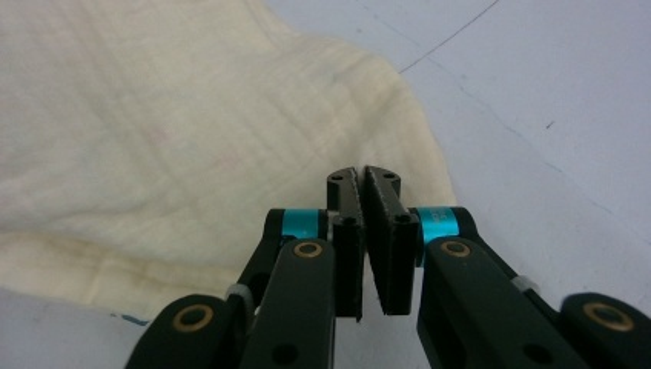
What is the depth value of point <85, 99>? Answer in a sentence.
The camera is separated from point <85, 99> by 14.3 cm.
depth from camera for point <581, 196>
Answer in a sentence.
Point <581, 196> lies at roughly 11.9 cm from the camera.
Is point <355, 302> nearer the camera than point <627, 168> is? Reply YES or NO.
YES
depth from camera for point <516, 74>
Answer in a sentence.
The z-distance from the camera to point <516, 74> is 13.6 cm.
